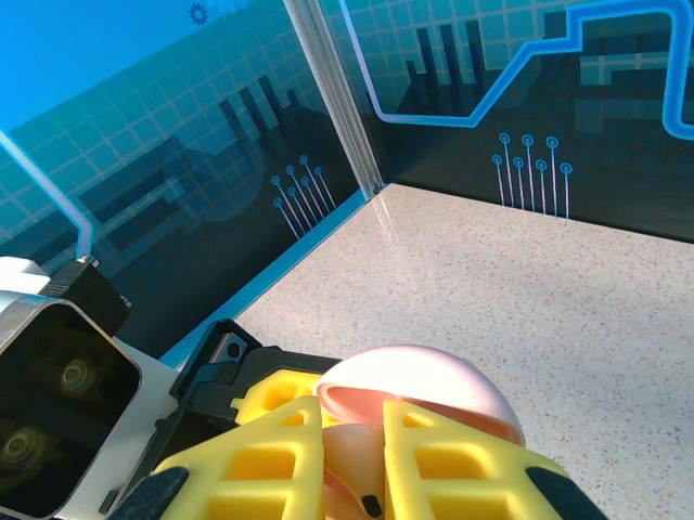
Is the distance from the camera to pixel x=163, y=41 smaller than the distance from the camera to pixel x=473, y=433? Answer yes or no.
Answer:
No.
Estimate the camera's range to the pale pink earbud at pixel x=349, y=460. Reply in plain English.
Answer:
The camera is 0.088 metres from the pale pink earbud at pixel x=349, y=460.
How far does the camera sit from pixel x=490, y=76? Reply in plain English.
Answer:
Depth: 0.594 metres.
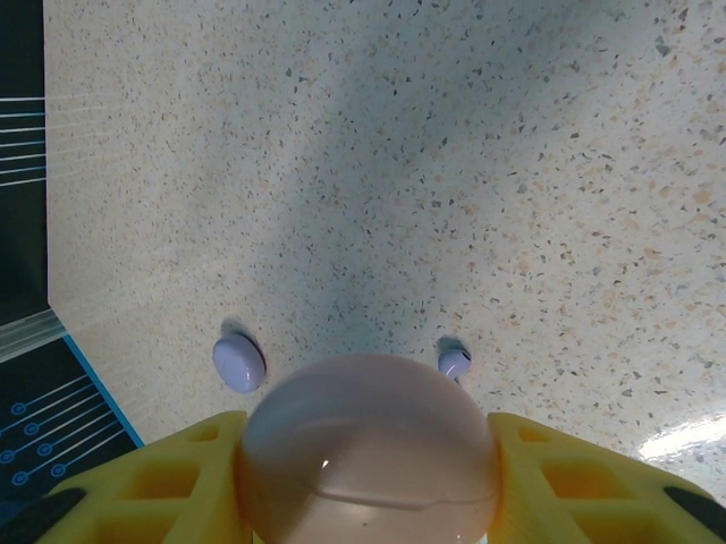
Is the distance from the camera to pixel x=294, y=380 smaller than the distance from the camera to pixel x=663, y=195? Answer yes or no.
Answer:
Yes.
Estimate the camera's range to the pale pink charging case at pixel x=369, y=453. Reply in plain English.
Answer:
The camera is 0.074 metres from the pale pink charging case at pixel x=369, y=453.
How far does the camera sit from pixel x=194, y=474? Reply in plain English.
Answer:
Depth: 0.071 metres.
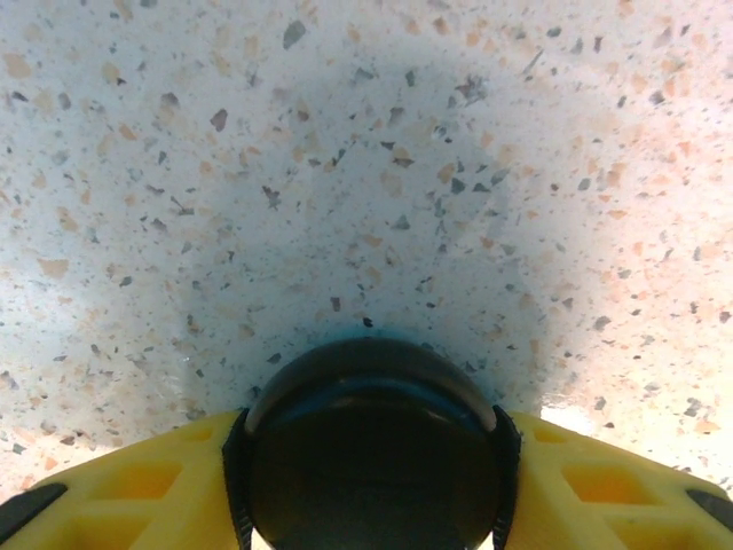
Estimate the camera's range to the round black case at pixel x=372, y=441. Reply in plain English.
Answer:
The camera is 0.075 metres from the round black case at pixel x=372, y=441.
How far does the camera sit from pixel x=162, y=417? Reply in plain English.
Answer:
Depth: 0.094 metres.
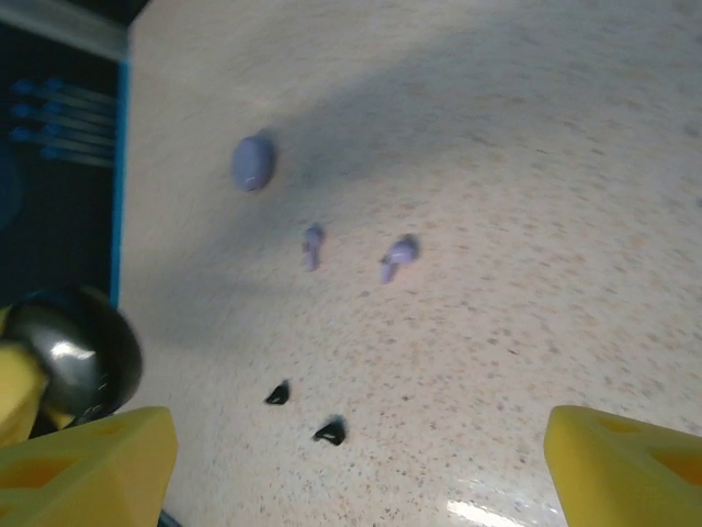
Estimate the camera's range to pixel x=500, y=472. Reply in plain English.
Answer:
The camera is 0.224 metres from pixel x=500, y=472.
How far does the camera sit from the lilac case at pixel x=253, y=161? Reply in plain English.
Answer:
Depth: 0.376 metres.
